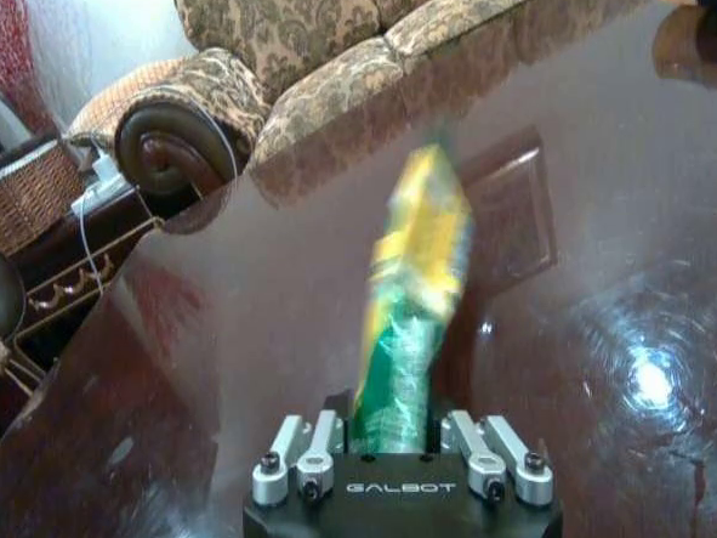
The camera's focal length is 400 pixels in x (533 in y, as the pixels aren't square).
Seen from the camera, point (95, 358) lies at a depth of 49.8cm.
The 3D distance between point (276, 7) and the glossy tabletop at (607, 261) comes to 161.8cm.
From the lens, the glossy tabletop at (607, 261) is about 23.8cm away.
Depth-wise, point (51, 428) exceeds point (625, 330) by 22.1cm.
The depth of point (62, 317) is 146.7cm.
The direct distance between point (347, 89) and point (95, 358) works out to 87.0cm.
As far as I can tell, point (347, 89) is 116.1cm from the camera.
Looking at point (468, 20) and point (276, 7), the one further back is point (276, 7).
